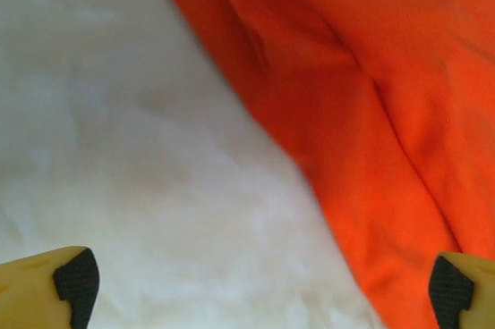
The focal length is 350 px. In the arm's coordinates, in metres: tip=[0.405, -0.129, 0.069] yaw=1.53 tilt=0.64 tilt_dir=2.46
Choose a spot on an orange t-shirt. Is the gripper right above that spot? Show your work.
Orange t-shirt: pixel (362, 39)
Where the gripper would land: (209, 228)
Error right in the picture ≈ 0.067 m
Error up in the picture ≈ 0.082 m
Picture right, in the arm's axes = (cos(yaw), sin(yaw)) = (cos(1.53), sin(1.53)) = (0.041, 0.999)
Picture up, in the arm's axes = (-sin(yaw), cos(yaw)) = (-0.999, 0.041)
Move = error right * picture right + error up * picture up = 0.067 * (0.041, 0.999) + 0.082 * (-0.999, 0.041) = (-0.079, 0.070) m
Goal = tip + move = (0.405, -0.129) + (-0.079, 0.070) = (0.326, -0.059) m
Length of the move = sqrt((-0.079)^2 + 0.070^2) = 0.106 m
Lined up (within 0.02 m)? 0.106 >= 0.02, so no
